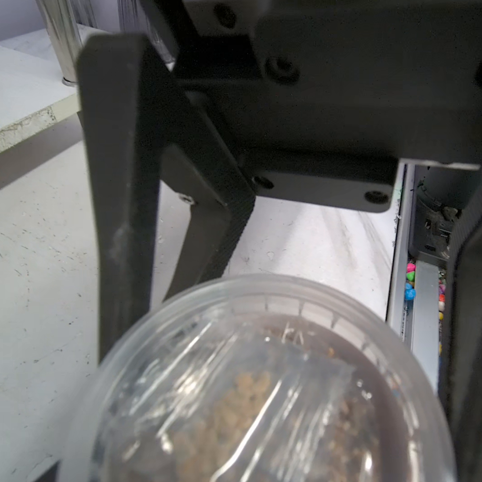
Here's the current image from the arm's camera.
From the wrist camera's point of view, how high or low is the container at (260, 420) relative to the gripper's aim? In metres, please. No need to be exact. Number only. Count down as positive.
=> -0.03
